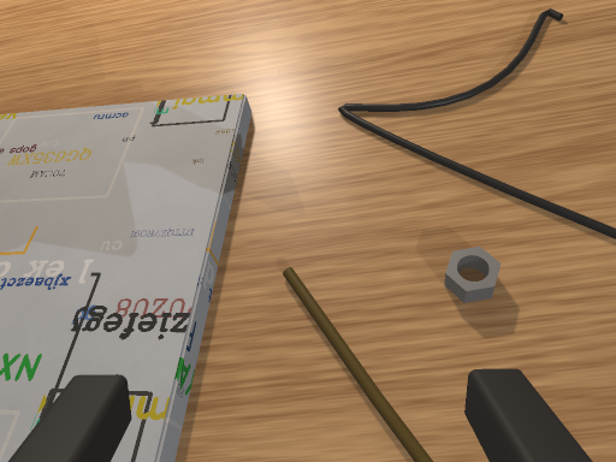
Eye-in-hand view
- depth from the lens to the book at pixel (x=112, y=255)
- From the viewpoint of this photo, the book at pixel (x=112, y=255) is 193 mm away.
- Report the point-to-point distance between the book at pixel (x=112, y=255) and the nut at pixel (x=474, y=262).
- The nut at pixel (x=474, y=262) lies at a distance from the book at pixel (x=112, y=255) of about 135 mm.
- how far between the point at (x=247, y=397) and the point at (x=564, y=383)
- A straight line from the point at (x=247, y=397) to the point at (x=564, y=383) would be 98 mm long.
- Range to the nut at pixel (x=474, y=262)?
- Looking through the camera, the nut at pixel (x=474, y=262) is about 174 mm away.
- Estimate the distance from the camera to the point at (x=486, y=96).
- Seen from the camera, the point at (x=486, y=96) lies at a depth of 226 mm.
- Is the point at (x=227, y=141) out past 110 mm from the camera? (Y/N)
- Y
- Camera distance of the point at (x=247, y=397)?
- The point at (x=247, y=397) lies at roughly 163 mm from the camera.
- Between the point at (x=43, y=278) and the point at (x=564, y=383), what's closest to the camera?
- In the depth comparison of the point at (x=43, y=278) and the point at (x=564, y=383), the closer one is the point at (x=564, y=383).
